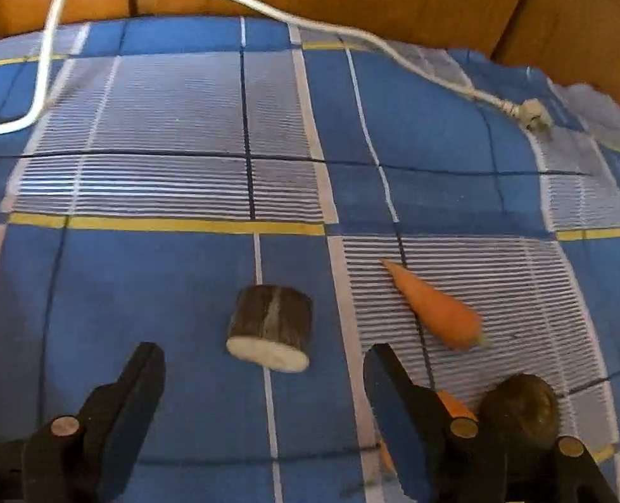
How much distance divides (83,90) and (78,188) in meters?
0.090

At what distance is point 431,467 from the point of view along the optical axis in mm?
67

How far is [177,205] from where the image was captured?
183mm

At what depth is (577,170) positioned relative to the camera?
247 mm

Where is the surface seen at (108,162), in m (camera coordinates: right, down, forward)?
(-0.107, -0.048, 0.185)

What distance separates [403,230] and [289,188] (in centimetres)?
6.6

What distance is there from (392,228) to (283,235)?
2.38 inches

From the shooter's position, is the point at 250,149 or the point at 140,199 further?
the point at 250,149

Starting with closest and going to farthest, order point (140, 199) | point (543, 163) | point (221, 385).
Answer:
point (221, 385) < point (140, 199) < point (543, 163)

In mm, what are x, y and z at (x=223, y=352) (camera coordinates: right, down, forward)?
(-35, 42, 154)

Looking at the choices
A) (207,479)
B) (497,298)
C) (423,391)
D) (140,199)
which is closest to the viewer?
(423,391)

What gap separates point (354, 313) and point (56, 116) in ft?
0.690

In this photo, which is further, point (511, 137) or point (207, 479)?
point (511, 137)

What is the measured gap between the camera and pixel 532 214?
24.5 centimetres

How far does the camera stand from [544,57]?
37.1cm

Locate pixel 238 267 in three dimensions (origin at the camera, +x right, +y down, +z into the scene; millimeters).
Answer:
(-33, 8, 175)

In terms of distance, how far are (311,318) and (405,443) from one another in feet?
0.247

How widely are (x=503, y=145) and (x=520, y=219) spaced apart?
0.176ft

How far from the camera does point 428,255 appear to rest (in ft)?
0.672

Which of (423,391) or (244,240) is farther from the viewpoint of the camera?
(244,240)

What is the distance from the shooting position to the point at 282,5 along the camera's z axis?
0.979 feet

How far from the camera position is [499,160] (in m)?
0.247

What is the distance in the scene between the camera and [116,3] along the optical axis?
26.0 cm
